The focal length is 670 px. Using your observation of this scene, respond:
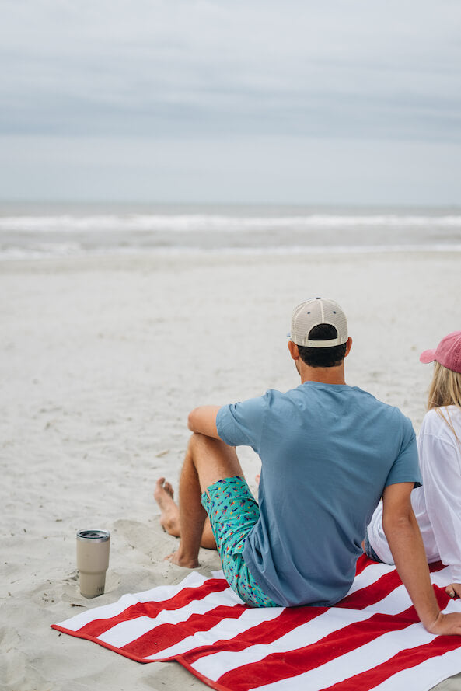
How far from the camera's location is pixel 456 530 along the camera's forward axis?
2414 millimetres

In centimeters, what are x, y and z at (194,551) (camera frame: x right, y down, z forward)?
(-16, 92, 299)

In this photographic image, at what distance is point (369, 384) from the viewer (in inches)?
227

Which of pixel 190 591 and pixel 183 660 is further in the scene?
pixel 190 591

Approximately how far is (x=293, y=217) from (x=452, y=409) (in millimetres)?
48370

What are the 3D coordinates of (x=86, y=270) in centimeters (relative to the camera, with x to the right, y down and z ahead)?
(-310, -161, 1452)

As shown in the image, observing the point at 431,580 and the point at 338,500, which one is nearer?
the point at 338,500

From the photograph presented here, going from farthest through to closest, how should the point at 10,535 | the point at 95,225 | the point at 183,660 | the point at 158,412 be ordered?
the point at 95,225 → the point at 158,412 → the point at 10,535 → the point at 183,660

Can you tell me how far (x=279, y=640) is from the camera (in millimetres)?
2227

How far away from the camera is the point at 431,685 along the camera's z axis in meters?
1.95

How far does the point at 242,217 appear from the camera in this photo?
46.7m

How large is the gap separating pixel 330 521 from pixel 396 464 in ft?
0.94

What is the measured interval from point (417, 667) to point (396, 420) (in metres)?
0.74

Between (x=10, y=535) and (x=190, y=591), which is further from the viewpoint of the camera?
(x=10, y=535)

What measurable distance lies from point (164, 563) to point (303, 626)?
0.95 m

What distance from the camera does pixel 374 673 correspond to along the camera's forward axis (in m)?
2.04

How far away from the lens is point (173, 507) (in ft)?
11.4

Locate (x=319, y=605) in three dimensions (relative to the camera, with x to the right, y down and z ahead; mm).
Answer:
(321, 934, 2414)

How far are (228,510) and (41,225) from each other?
97.4ft

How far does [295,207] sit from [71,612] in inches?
2933

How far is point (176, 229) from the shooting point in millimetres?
31156

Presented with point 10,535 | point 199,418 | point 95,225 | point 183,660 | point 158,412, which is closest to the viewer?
point 183,660

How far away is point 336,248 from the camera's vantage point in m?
22.5
